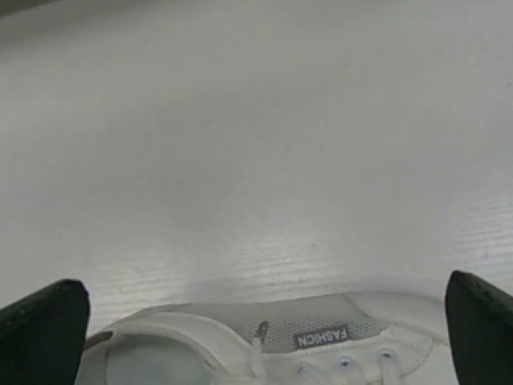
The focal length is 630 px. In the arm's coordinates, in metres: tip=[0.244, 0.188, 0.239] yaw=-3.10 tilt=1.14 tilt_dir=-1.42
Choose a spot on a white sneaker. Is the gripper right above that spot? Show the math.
White sneaker: pixel (338, 374)
Going straight down, the gripper lands at: (357, 333)
Error right in the picture: about -0.009 m
Error up in the picture: about -0.020 m
Picture right, in the arm's axes = (cos(yaw), sin(yaw)) = (cos(-3.10), sin(-3.10)) = (-0.999, -0.042)
Picture up, in the arm's axes = (-sin(yaw), cos(yaw)) = (0.042, -0.999)
Move = error right * picture right + error up * picture up = -0.009 * (-0.999, -0.042) + (-0.020) * (0.042, -0.999) = (0.008, 0.020) m
Target = tip + move = (0.244, 0.188) + (0.008, 0.020) = (0.252, 0.208) m
Length of the move = sqrt(0.008^2 + 0.020^2) = 0.022 m
Lined up (within 0.02 m)? 0.022 >= 0.02, so no
